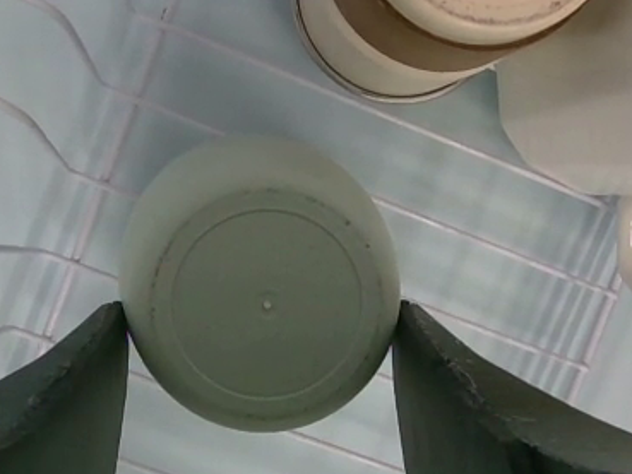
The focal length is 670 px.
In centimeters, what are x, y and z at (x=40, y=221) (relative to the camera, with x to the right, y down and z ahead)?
(-10.4, -0.6, 24.7)

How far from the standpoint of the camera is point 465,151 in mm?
262

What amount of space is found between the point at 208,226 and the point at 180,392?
35 mm

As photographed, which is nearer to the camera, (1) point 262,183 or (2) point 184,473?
(1) point 262,183

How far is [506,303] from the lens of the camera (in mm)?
270

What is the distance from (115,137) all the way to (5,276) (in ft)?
0.222

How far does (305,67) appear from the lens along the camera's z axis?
0.252 metres

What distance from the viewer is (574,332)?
274mm

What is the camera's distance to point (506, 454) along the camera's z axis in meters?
0.080

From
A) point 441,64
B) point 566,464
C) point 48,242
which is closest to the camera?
point 566,464

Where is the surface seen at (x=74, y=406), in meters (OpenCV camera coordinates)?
(-0.038, 0.027, 0.103)

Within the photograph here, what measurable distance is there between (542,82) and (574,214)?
0.074m

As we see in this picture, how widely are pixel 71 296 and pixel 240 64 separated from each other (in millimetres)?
109

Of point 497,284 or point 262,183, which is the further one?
point 497,284

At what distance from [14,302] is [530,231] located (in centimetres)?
20.2

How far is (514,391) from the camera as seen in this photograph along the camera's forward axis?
0.097 metres

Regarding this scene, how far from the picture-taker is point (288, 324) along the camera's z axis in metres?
0.130

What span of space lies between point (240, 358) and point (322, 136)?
0.461ft

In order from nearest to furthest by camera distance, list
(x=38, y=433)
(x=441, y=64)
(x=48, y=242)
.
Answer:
(x=38, y=433) < (x=441, y=64) < (x=48, y=242)

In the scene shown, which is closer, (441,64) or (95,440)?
(95,440)

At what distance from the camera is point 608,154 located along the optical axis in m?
0.202

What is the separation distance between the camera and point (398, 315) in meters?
0.141

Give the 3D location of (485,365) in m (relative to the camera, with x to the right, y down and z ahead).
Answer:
(0.026, 0.020, 0.106)
